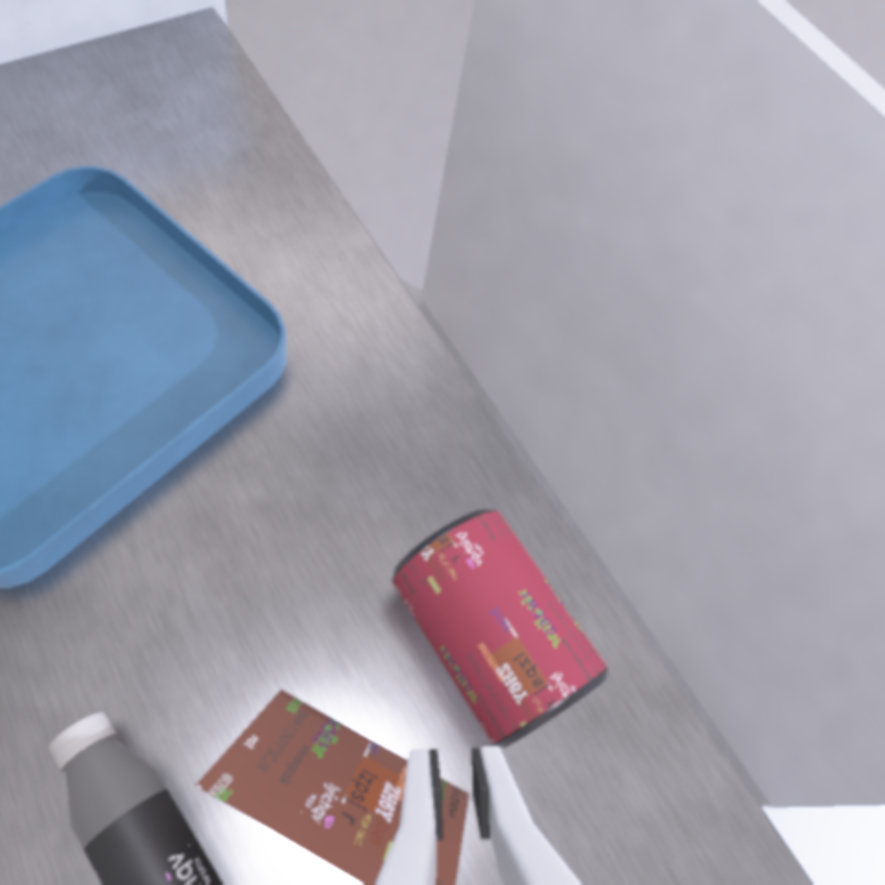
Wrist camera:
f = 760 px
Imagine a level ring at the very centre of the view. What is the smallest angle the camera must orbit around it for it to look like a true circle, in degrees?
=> 27 deg.
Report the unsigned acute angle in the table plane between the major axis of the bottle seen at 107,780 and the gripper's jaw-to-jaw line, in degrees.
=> 53 deg.
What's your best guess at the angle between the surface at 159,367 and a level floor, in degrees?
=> 0 deg.
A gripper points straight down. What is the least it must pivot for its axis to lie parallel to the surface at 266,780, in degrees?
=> 32 deg.
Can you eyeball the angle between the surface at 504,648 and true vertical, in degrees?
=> 68 deg.
